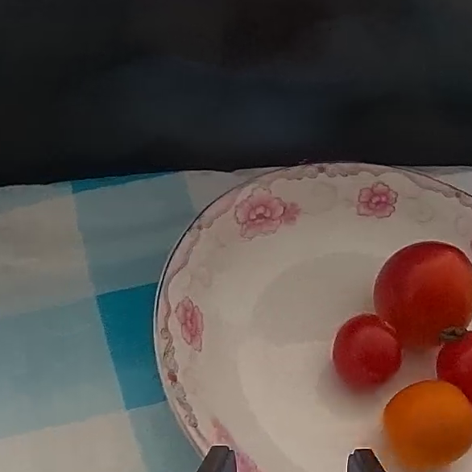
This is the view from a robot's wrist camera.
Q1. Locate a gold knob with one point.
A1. Not in this picture.

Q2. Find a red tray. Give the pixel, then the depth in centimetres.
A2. No red tray in view.

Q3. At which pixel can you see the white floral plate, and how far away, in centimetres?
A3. (185, 335), 21.4 cm

